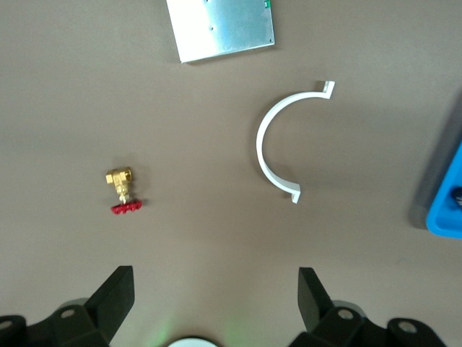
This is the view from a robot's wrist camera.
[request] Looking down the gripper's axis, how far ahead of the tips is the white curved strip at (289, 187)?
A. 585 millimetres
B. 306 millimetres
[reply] B. 306 millimetres
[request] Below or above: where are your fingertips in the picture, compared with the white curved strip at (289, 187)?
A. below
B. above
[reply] A. below
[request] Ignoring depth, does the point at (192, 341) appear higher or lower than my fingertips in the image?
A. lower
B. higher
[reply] A. lower
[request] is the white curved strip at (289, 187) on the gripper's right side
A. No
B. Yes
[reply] B. Yes
